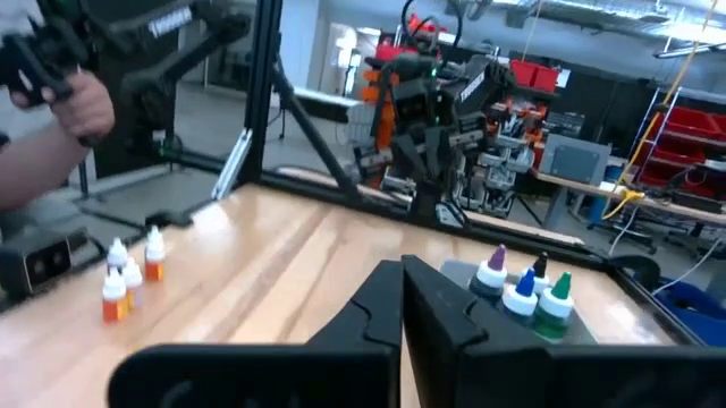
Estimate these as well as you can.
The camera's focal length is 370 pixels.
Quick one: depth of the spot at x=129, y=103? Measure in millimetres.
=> That's 709 millimetres.
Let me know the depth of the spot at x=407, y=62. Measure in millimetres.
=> It's about 529 millimetres away.
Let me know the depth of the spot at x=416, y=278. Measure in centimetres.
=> 8.7 centimetres.
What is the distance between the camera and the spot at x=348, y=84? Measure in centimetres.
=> Around 471.1 centimetres.
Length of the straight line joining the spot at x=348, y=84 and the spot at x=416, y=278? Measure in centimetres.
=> That's roughly 489.5 centimetres.
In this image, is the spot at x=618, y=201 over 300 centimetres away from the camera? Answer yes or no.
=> No
